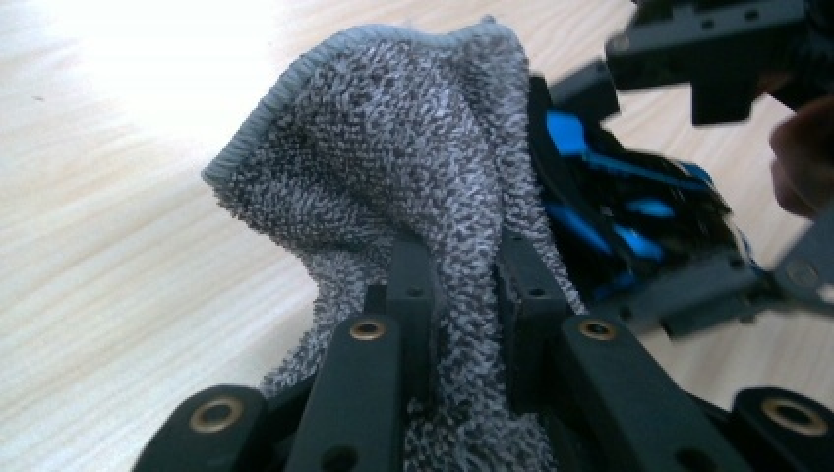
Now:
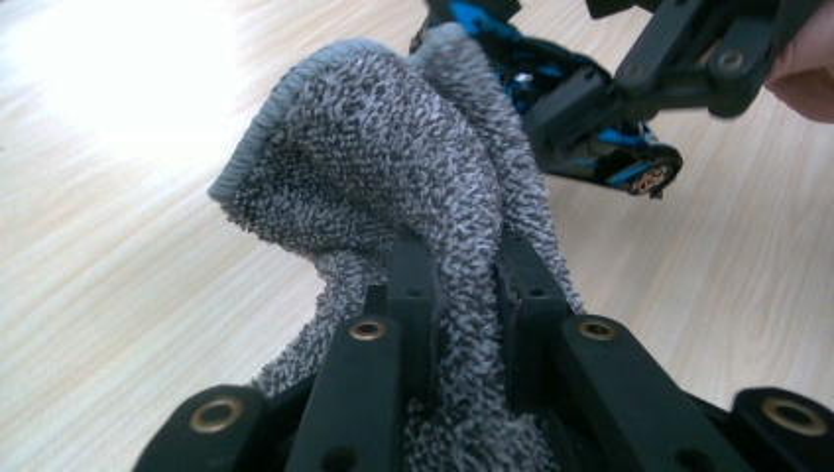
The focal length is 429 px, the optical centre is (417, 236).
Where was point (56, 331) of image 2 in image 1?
[69, 310]
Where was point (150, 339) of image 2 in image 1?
[171, 334]
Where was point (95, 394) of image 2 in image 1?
[103, 389]
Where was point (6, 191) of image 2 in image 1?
[37, 146]
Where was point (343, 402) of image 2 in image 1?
on the gripper
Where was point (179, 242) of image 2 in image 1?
[216, 229]
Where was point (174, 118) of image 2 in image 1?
[224, 94]
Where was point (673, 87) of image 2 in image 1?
moved
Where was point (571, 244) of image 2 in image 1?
hidden
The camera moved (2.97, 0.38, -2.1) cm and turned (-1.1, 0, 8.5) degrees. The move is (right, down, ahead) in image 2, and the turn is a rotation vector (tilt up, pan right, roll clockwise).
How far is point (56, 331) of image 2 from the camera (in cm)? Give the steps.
Same point in image 1: (69, 310)
Lens distortion: small
Corrected for the turn = (69, 310) rotated by (1.1, 0, -8.5) degrees = (85, 352)
Shift in x = 85 - 56 = 29 px
Pixels from centre = 85 - 417 = -332 px
Depth = (focal length * move right - pixels from centre * move ahead) / shift = (429 * 2.97 - (-332) * (-2.1)) / 29 = (1274.13 - 697.2) / 29 = 576.93 / 29 = 19.9 cm
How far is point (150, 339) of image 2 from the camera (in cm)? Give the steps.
Same point in image 1: (171, 334)
Lens distortion: small
Corrected for the turn = (171, 334) rotated by (1.1, 0, -8.5) degrees = (189, 360)
Shift in x = 189 - 150 = 39 px
Pixels from centre = 189 - 417 = -228 px
Depth = (focal length * move right - pixels from centre * move ahead) / shift = (429 * 2.97 - (-228) * (-2.1)) / 39 = (1274.13 - 478.8) / 39 = 795.33 / 39 = 20.4 cm
